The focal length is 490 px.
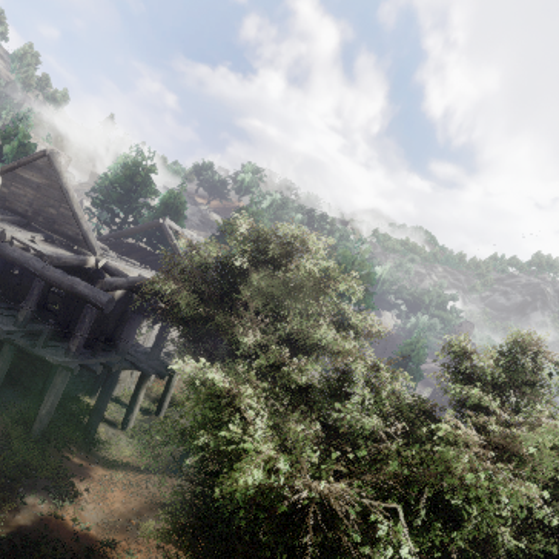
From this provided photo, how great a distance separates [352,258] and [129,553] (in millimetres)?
24040

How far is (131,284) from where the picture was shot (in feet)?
54.6

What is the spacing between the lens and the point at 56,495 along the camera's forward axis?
496 inches

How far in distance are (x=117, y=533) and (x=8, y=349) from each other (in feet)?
23.0

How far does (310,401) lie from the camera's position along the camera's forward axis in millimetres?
9086

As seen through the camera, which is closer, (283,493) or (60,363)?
(283,493)

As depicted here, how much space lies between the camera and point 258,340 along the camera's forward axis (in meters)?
13.0

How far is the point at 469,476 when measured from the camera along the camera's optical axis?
5.23m

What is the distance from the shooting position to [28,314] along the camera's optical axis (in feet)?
51.7

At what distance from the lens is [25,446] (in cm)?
1342

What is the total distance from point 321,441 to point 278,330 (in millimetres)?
8071

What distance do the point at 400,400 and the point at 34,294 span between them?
40.7 ft

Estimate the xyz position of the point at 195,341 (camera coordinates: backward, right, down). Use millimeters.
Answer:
(-14116, -2475, 1877)

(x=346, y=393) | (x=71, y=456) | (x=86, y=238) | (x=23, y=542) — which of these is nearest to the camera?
(x=346, y=393)

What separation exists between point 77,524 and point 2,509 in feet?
6.43

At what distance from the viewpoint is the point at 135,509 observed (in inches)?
568

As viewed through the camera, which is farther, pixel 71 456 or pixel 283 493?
pixel 71 456

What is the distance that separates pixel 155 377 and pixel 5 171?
39.4ft

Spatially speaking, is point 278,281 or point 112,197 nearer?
point 278,281

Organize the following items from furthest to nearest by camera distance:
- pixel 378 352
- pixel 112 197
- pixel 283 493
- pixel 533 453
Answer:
pixel 378 352 → pixel 112 197 → pixel 533 453 → pixel 283 493

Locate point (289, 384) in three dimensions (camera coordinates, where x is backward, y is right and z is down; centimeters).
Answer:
(-899, 16, 198)

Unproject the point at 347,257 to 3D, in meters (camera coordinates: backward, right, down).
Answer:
(-33.07, 4.38, -1.29)

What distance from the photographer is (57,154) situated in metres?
20.2
